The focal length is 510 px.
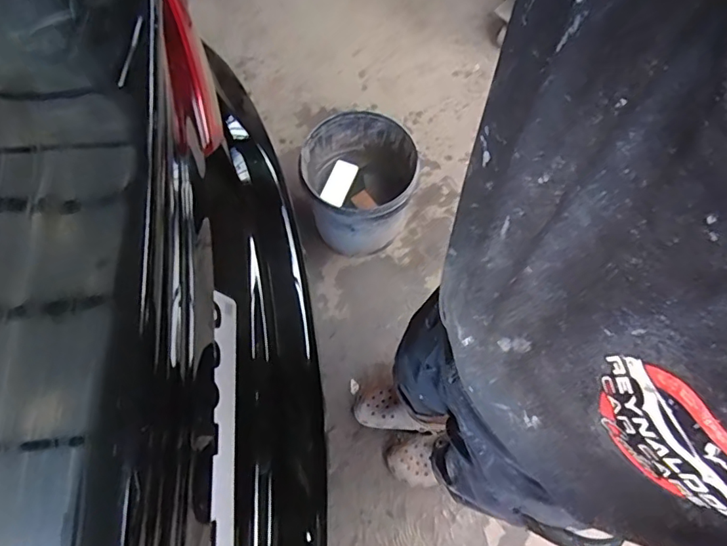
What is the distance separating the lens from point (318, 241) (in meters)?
1.465

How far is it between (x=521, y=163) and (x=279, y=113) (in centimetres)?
148.2

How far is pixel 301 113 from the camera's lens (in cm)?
168.2

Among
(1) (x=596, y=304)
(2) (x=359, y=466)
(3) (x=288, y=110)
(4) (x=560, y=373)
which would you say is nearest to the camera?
(1) (x=596, y=304)

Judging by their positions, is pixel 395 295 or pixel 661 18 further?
pixel 395 295

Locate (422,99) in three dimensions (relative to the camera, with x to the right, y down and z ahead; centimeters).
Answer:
(19.8, -58.6, 172.4)

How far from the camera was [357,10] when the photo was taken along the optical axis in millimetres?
1864

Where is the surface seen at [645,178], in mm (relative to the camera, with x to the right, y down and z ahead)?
(122, -41, 220)

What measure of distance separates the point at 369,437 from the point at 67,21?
1.192m

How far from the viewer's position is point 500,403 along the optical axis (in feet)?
1.183

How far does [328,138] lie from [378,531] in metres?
1.000

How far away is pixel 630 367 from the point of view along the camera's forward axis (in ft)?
0.792

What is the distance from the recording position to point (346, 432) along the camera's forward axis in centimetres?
129.9

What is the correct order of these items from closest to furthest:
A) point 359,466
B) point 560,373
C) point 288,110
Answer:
point 560,373 → point 359,466 → point 288,110

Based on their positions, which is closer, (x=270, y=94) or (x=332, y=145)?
(x=332, y=145)

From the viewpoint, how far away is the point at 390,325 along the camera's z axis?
1.414m

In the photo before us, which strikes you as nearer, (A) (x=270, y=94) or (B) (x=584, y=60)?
(B) (x=584, y=60)

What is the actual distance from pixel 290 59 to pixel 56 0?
1.609 metres

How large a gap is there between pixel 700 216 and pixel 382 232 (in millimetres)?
1215

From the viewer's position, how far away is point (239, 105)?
0.796 meters

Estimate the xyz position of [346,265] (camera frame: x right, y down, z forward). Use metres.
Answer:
(-0.050, -0.022, 1.477)

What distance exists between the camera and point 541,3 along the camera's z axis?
0.986 ft

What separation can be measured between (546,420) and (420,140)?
145.2cm
